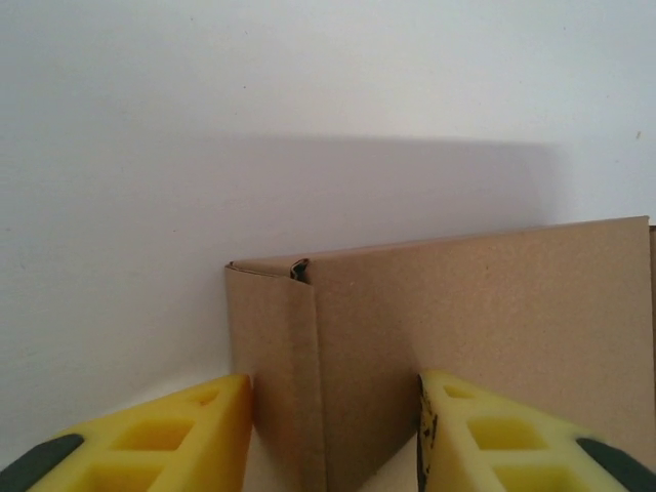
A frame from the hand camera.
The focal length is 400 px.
Q: Of point 586,172 and point 85,162, which sits deeper in the scene?
[a] point 85,162 [b] point 586,172
A: [b] point 586,172
Q: Compute the depth of point 475,39 in camera coordinates.
[a] 153 mm [b] 316 mm
A: [a] 153 mm
Q: How far is point 67,251 from where the picture was taken?
[a] 43 mm [b] 89 mm [c] 185 mm
A: [b] 89 mm
Q: what is distance of point 97,181 to the camera
[a] 43 mm [b] 92 mm [c] 197 mm
A: [b] 92 mm
Q: Taking 180 mm as the threshold, is point 344,373 beyond it from the camera?
[a] Yes [b] No
A: [b] No
